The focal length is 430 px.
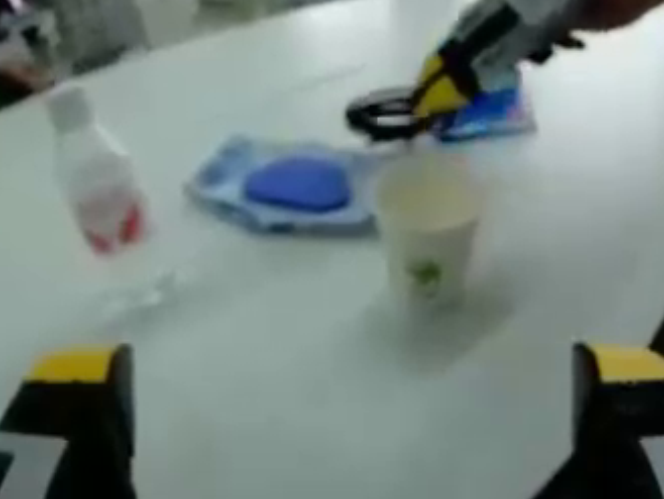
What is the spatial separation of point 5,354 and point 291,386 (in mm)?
252

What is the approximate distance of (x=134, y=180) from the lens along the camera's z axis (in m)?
0.273

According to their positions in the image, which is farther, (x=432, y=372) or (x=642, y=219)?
(x=642, y=219)

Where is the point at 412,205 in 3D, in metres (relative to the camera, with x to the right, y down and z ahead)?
(0.054, -0.029, 0.281)

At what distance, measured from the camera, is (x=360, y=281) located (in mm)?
321

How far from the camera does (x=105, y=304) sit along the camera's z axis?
32.5 centimetres

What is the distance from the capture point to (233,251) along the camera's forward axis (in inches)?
14.27

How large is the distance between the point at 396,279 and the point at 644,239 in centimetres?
22.7

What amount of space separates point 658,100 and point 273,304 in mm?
617

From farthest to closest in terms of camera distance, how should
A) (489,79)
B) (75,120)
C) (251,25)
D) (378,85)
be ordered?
(251,25)
(378,85)
(489,79)
(75,120)

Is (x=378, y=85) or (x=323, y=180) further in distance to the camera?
(x=378, y=85)

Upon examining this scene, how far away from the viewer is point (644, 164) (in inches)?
14.82

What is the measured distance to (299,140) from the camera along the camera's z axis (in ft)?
1.636

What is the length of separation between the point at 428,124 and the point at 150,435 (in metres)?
0.334

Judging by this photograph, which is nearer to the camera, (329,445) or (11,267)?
(329,445)

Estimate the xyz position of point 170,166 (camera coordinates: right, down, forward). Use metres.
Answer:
(-0.196, -0.095, 0.487)

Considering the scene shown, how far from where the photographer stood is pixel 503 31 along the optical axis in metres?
0.269

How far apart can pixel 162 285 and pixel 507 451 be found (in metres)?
0.281

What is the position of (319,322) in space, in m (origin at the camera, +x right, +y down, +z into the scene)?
(-0.009, 0.051, 0.297)

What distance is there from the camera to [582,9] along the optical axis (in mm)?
233

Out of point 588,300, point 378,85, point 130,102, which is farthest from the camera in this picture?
point 130,102

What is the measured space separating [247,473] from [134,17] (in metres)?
3.205

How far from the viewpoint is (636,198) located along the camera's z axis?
339mm
